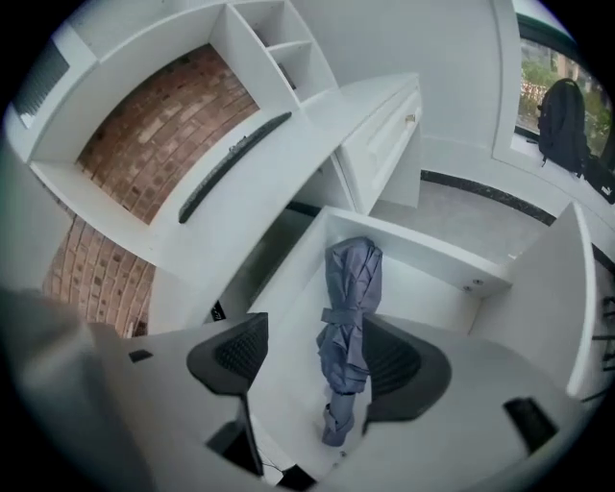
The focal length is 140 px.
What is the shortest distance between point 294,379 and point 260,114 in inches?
35.33

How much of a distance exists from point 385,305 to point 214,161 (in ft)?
2.130

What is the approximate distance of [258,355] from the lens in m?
0.079

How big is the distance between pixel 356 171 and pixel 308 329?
0.874 feet

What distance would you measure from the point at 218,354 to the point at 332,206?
27.0cm

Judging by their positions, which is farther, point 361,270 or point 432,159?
point 432,159

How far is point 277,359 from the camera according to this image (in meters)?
0.224

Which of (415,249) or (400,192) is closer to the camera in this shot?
(415,249)

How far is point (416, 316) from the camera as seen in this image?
0.585ft

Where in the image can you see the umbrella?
(349, 299)

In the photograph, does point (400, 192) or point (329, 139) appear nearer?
point (329, 139)

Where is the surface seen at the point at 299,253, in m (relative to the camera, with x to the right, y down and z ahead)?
(-0.018, 0.013, 0.242)

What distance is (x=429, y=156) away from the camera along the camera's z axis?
75.1cm

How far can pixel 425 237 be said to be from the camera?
0.163 metres

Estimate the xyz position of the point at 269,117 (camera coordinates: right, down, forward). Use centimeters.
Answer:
(-16.7, -52.7, 47.6)

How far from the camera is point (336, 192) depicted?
230 millimetres

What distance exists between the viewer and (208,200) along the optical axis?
0.282m

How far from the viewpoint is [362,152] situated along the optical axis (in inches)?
7.47
